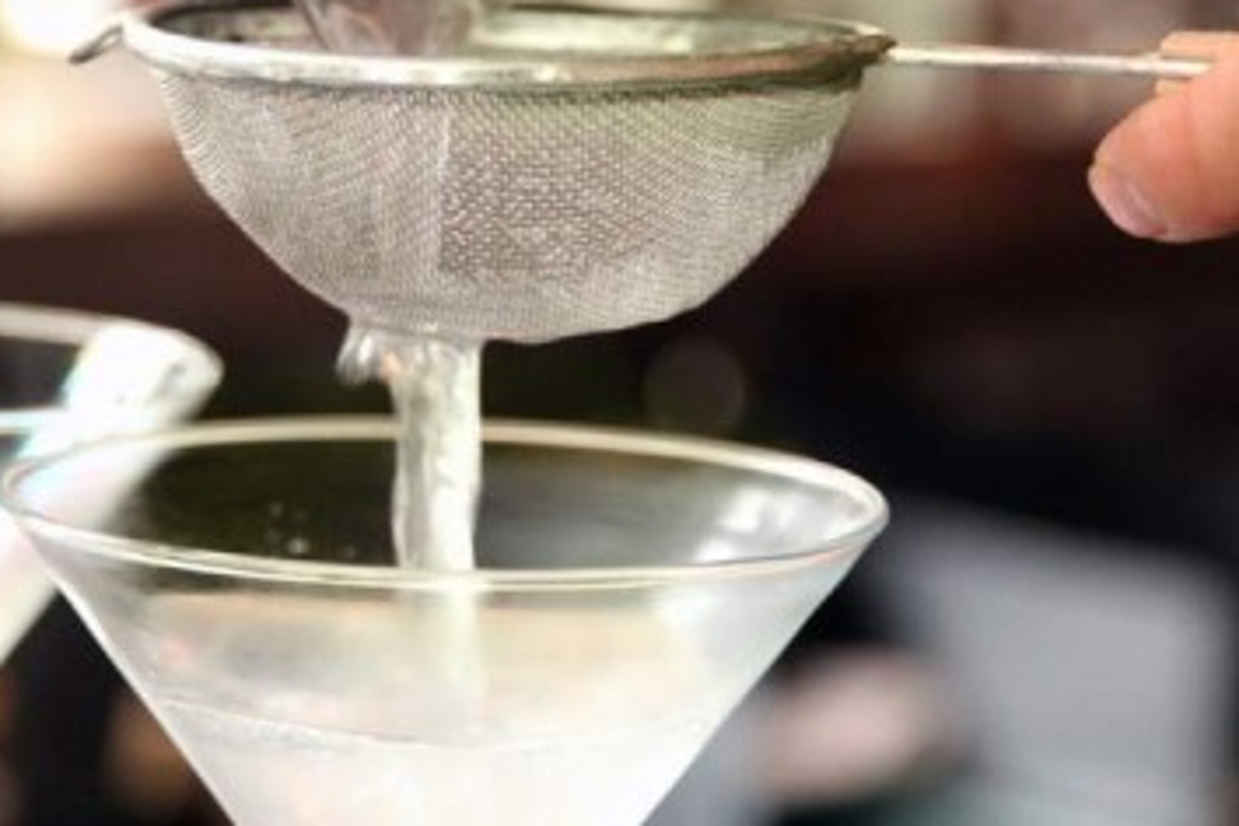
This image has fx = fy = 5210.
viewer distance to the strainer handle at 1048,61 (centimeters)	54.6
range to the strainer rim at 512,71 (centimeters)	55.9
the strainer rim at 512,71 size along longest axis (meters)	0.083
